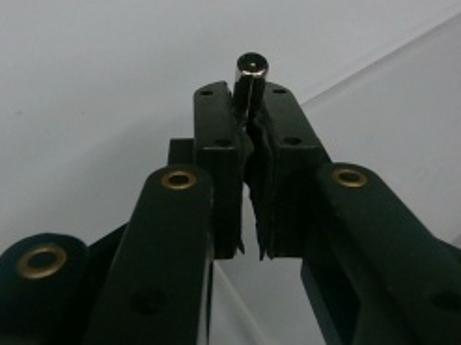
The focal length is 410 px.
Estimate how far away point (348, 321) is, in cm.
6.6
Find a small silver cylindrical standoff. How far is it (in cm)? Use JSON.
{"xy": [252, 64], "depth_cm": 9.4}
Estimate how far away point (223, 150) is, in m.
0.083
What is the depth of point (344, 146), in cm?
15.3
